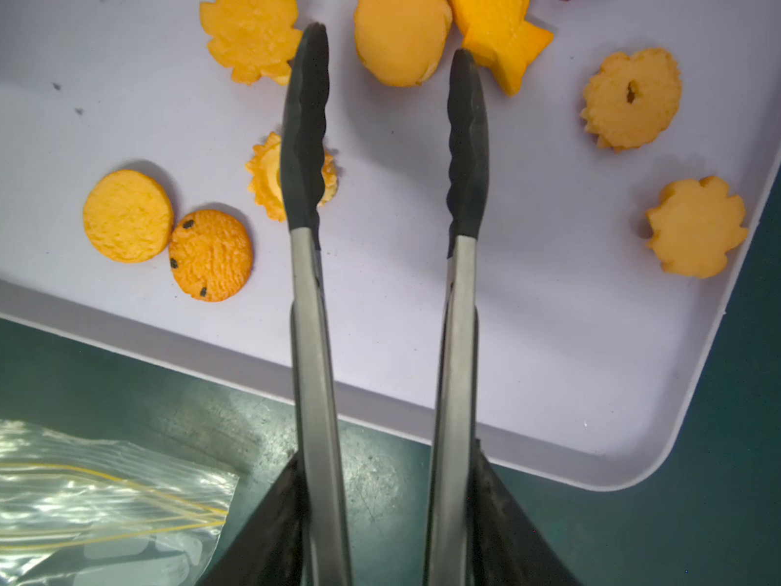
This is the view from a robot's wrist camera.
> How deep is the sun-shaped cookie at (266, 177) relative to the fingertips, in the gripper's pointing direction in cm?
In the gripper's forward direction, the gap from the tips to the sun-shaped cookie at (266, 177) measures 10.1 cm.
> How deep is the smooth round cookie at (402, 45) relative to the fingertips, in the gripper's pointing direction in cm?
In the gripper's forward direction, the gap from the tips to the smooth round cookie at (402, 45) measures 11.0 cm.
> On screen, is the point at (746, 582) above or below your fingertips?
In the shot, the point at (746, 582) is below the fingertips.
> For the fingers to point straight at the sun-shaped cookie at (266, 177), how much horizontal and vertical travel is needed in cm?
Aiming the tool tip at the sun-shaped cookie at (266, 177) without moving forward requires 5.8 cm left and 6.0 cm up.
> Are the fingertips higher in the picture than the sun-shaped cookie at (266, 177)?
No.
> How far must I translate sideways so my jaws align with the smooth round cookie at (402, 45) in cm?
I need to move sideways to line up with the smooth round cookie at (402, 45), and the move is 0.7 cm right.
